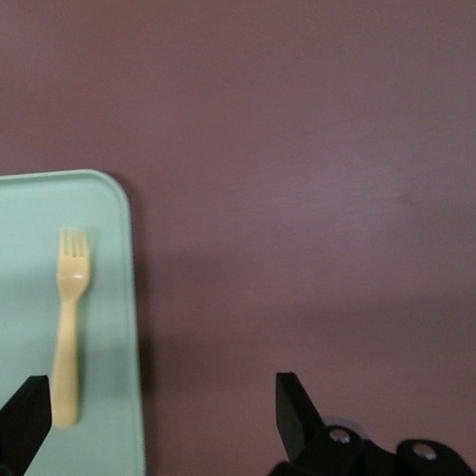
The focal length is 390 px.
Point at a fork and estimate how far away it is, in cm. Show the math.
Location: (68, 327)
Opposite edges: (65, 428), (76, 229)
Span in the image = sqrt((76 - 65)**2 + (428 - 229)**2) = 199 px
Actual span ~ 15.6 cm
Distance = focal length * actual span / span in the image = 390 * 15.6 / 199 = 30.6 cm
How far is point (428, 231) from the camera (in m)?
0.28
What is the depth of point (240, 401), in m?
0.29
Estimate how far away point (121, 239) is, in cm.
29.4
